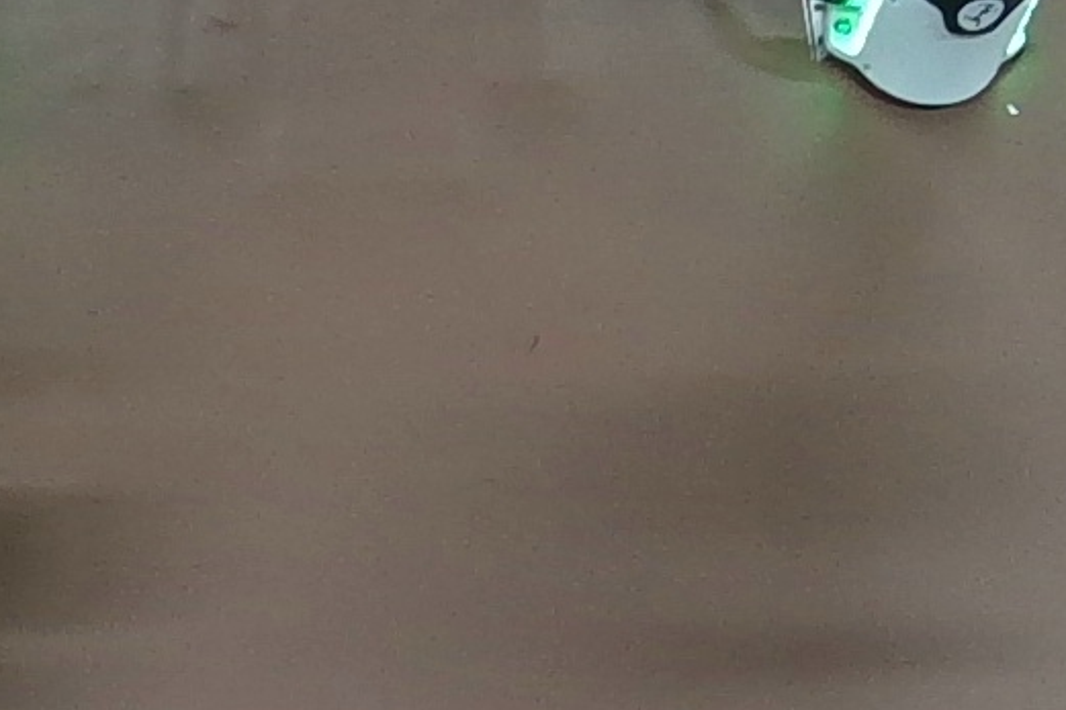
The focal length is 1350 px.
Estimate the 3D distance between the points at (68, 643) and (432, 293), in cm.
44.6
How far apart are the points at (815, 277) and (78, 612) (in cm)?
71.2
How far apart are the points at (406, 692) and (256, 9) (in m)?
0.69
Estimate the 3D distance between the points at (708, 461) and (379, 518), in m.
0.29
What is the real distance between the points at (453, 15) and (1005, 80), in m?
0.53
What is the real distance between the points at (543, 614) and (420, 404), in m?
0.22
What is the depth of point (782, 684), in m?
1.08
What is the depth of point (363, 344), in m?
1.20
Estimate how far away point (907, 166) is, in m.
1.26
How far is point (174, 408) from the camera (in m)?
1.18
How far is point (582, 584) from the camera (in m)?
1.12
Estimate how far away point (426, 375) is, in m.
1.19
